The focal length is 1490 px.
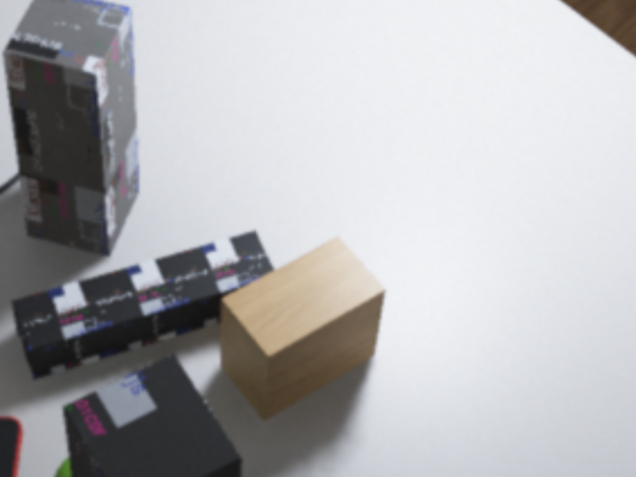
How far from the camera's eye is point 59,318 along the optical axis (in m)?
1.029

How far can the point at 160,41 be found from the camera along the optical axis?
49.17 inches

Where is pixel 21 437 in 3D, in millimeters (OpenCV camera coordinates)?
(-199, 133, 1007)

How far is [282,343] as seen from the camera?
3.203ft

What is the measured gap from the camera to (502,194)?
1.171m

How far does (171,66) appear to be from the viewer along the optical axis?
48.51 inches

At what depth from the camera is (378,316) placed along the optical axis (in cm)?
103.0

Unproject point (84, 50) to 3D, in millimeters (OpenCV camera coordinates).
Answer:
(-153, -122, 965)

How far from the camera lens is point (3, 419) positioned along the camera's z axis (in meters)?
1.012

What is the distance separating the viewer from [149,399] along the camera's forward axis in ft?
2.621

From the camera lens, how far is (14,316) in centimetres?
104.5
